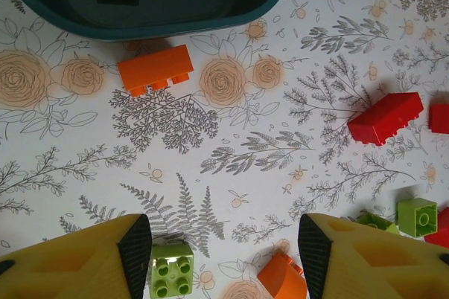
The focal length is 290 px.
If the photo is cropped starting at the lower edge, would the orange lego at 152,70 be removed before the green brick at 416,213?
No

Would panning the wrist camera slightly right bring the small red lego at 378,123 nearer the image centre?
Yes

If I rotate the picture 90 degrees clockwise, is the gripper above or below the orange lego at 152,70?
Below

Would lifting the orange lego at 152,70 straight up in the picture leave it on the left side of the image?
Yes

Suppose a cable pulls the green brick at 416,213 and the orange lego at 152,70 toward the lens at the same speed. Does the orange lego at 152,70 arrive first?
Yes

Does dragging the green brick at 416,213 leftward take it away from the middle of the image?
No

